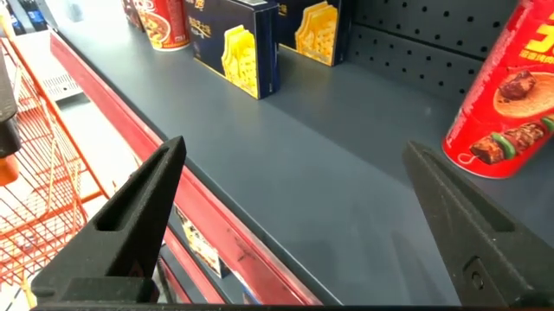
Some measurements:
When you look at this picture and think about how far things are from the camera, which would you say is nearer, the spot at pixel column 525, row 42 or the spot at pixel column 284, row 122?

spot at pixel column 525, row 42

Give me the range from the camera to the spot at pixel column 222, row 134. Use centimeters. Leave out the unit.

32.5

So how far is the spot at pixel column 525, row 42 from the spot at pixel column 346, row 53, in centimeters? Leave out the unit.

26.0

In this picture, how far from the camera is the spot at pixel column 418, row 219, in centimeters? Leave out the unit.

24.2

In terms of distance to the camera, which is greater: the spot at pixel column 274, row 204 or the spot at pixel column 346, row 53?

spot at pixel column 346, row 53

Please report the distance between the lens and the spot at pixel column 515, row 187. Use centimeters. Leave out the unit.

26.4

